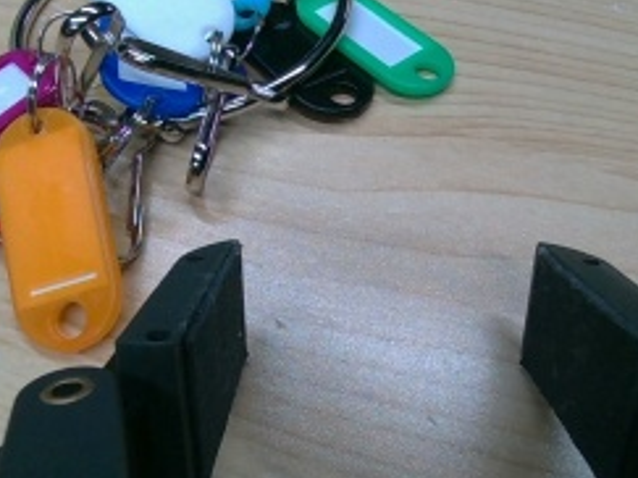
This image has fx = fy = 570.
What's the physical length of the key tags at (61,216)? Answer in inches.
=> It comes to about 1.8 inches.
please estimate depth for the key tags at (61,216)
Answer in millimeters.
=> The depth is 108 millimeters.
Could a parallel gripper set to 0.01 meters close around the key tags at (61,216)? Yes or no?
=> No.
